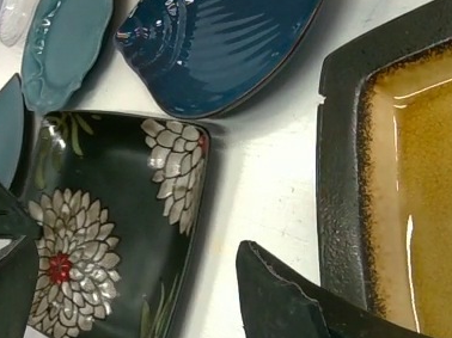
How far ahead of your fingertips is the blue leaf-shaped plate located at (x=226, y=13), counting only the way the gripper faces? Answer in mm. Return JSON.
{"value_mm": 240}
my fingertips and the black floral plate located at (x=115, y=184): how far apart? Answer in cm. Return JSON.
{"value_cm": 26.3}
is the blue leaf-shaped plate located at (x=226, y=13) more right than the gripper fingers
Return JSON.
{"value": true}
